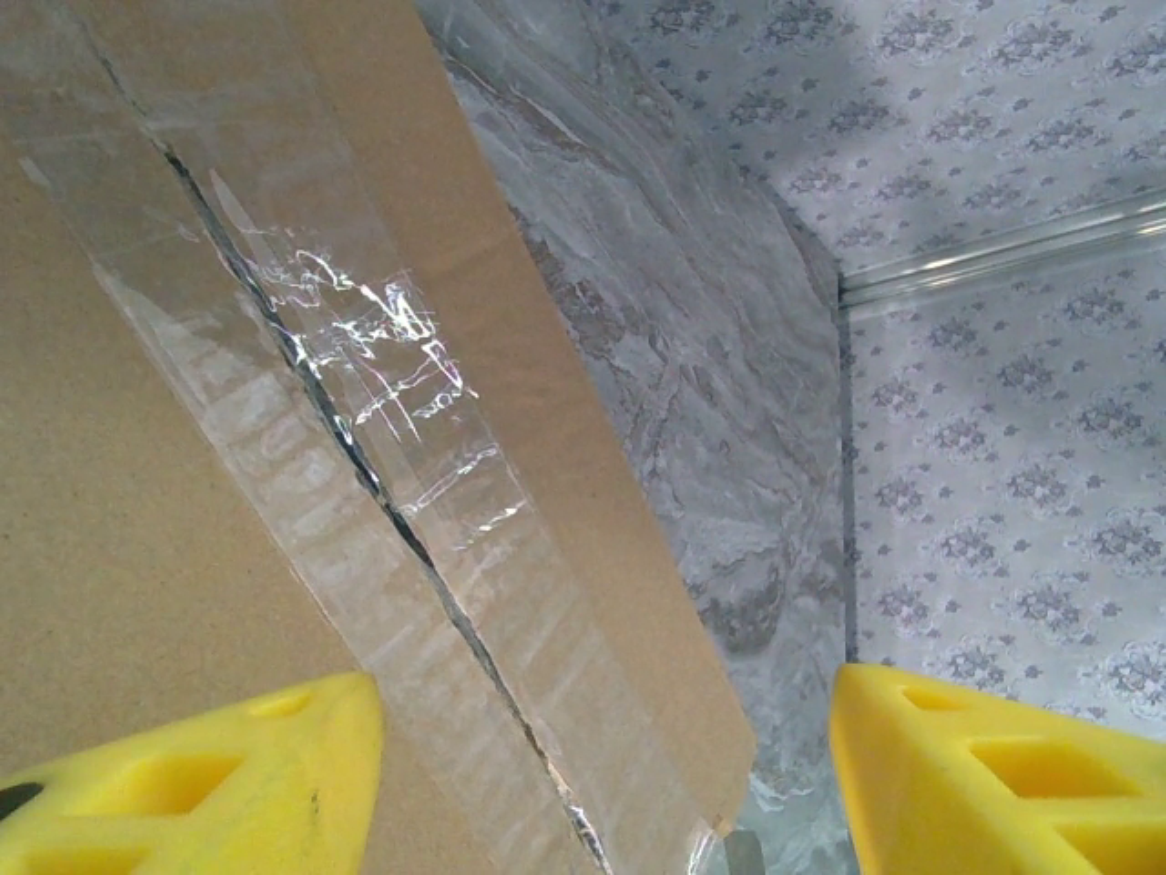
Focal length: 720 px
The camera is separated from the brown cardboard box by 11.6 cm.
